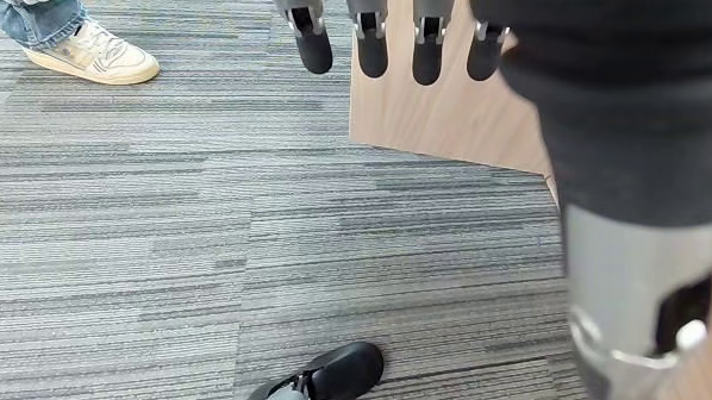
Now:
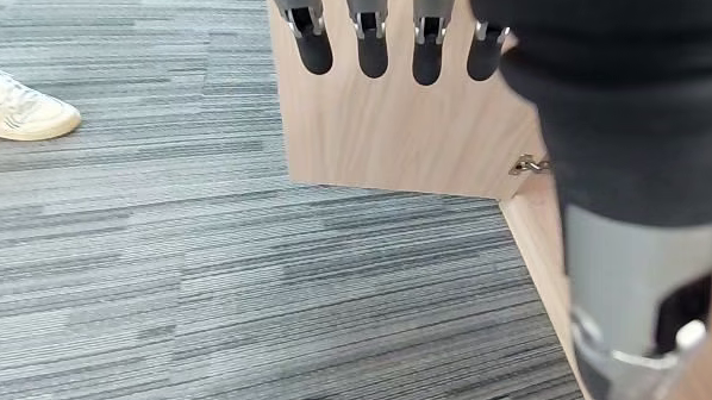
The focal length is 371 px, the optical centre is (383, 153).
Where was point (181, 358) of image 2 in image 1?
[251, 288]
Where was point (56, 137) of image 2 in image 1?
[138, 83]
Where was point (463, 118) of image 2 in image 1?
hidden
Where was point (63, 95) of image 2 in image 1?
[142, 45]
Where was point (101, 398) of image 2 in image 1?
[183, 315]
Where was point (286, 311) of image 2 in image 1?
[342, 258]
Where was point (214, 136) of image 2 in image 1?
[278, 93]
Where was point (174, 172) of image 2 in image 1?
[242, 124]
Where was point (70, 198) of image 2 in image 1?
[153, 140]
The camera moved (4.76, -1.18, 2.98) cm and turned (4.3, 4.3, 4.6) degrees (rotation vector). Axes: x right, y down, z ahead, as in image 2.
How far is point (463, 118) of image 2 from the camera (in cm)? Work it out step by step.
Same point in image 1: hidden, so can't triangulate
Depth ≈ 49.5 cm
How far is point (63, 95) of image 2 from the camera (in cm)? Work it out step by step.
Same point in image 1: (142, 45)
Lens distortion: small
With the camera's turn undone = (142, 45) rotated by (-4.3, -4.3, -4.6) degrees = (98, 91)
Disparity in x = 98 - 63 = 35 px
Pixels from centre = 98 - 383 = -285 px
Depth = (focal length · move right - pixels from centre · move ahead) / disparity = (371 · 4.76 - (-285) · 2.98) / 35 = (1765.96 - (-849.3)) / 35 = 2615.26 / 35 = 74.7 cm
